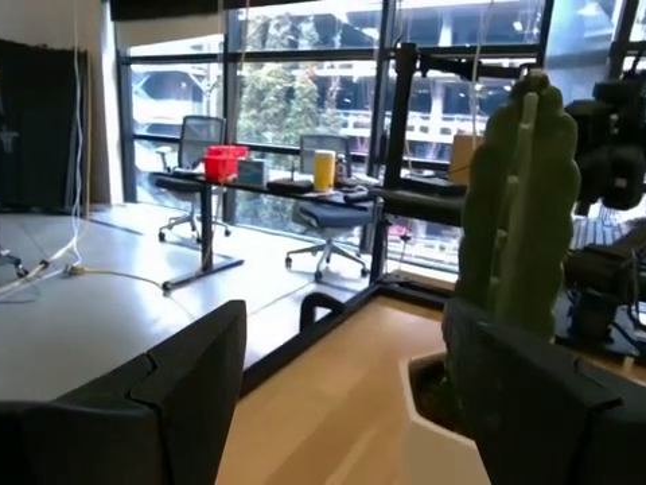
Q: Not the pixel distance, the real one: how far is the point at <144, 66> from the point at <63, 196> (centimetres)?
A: ~129.7 centimetres
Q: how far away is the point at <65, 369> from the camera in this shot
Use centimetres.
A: The depth is 170.5 centimetres.
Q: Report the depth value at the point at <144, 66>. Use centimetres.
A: 370.9 centimetres, roughly.
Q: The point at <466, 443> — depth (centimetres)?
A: 28.0 centimetres, roughly.
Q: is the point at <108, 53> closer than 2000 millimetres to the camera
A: no
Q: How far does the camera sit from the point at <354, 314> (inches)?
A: Looks like 29.2 inches.
